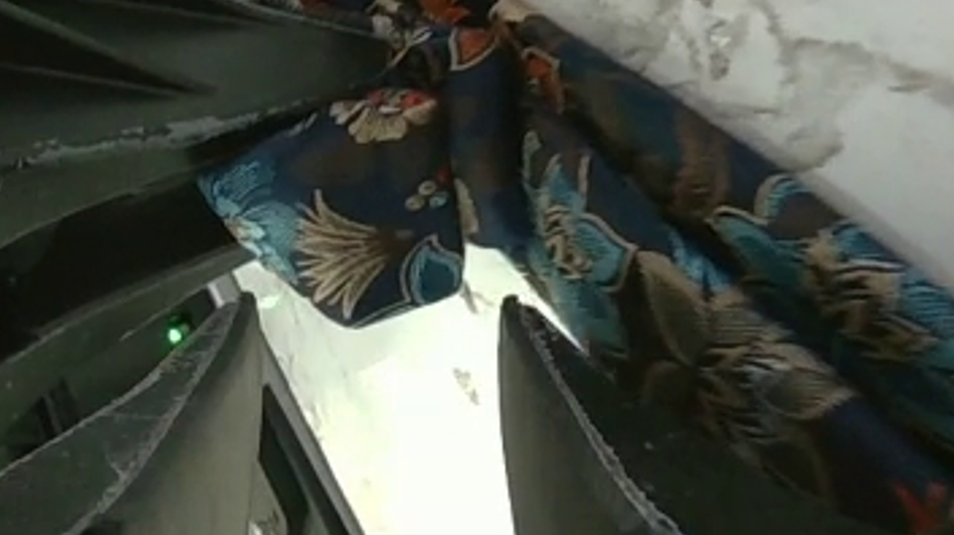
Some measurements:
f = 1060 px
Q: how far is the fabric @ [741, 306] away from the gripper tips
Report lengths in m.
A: The fingertips are 0.05 m from the fabric @ [741, 306].
